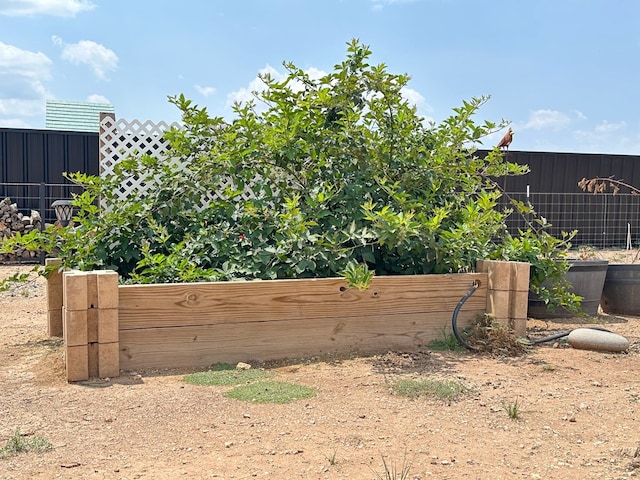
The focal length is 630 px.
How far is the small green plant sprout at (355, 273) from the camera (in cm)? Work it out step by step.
Endpoints: (340, 272), (370, 285)
Real span ~ 19.0 cm
Span in the image = sqrt((370 - 340)**2 + (285 - 272)**2) = 33 px
Depth = focal length * real span / span in the image = 630 * 19.0 / 33 = 362.7 cm
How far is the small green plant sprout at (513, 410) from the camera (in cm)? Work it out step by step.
Endpoints: (516, 398), (516, 420)
Real span ~ 9.8 cm
Span in the image = 420 - 398 = 22 px
Depth = focal length * real span / span in the image = 630 * 9.8 / 22 = 280.6 cm
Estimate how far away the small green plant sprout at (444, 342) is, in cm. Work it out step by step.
Endpoints: (429, 346), (462, 347)
Real span ~ 22.0 cm
Span in the image = sqrt((462 - 429)**2 + (347 - 346)**2) = 33 px
Depth = focal length * real span / span in the image = 630 * 22.0 / 33 = 420.0 cm
